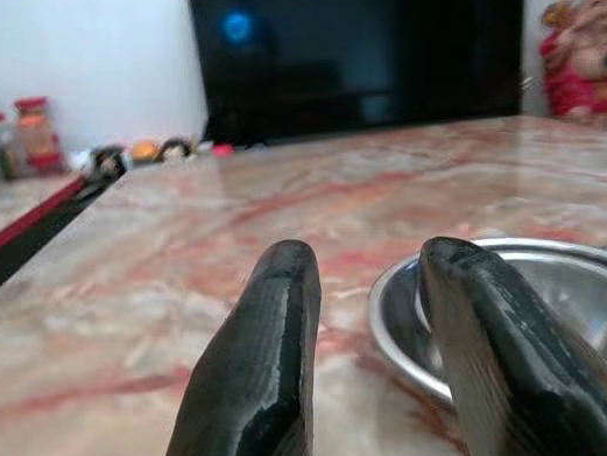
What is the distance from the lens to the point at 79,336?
371mm

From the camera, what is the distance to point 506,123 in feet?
3.125

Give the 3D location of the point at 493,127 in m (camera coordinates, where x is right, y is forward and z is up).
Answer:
(0.375, 0.916, 0.197)

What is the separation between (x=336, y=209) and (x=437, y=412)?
352 millimetres

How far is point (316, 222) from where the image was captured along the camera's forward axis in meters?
0.544

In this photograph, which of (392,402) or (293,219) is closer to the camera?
(392,402)

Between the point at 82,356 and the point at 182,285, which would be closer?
the point at 82,356

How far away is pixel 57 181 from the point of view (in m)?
0.951

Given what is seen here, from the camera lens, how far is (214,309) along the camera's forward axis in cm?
38.0

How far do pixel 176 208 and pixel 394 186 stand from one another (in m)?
0.304

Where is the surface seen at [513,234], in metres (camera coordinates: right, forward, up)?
(0.198, 0.440, -0.007)

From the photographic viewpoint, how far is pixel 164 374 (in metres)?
0.309

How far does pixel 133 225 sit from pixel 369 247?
1.078ft

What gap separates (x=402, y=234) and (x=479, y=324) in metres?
0.414

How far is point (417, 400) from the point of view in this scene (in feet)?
0.836

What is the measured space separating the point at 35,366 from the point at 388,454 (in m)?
0.256

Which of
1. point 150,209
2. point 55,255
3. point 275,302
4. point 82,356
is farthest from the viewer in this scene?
point 150,209

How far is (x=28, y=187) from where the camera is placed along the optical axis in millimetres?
935

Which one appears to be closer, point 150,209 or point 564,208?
point 564,208

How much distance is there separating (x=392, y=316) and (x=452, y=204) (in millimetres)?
315

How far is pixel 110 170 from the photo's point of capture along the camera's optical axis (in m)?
1.591

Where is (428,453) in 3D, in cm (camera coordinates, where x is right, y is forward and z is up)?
(6.0, 22.4, -10.7)

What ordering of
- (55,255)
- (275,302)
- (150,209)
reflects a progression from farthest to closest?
1. (150,209)
2. (55,255)
3. (275,302)
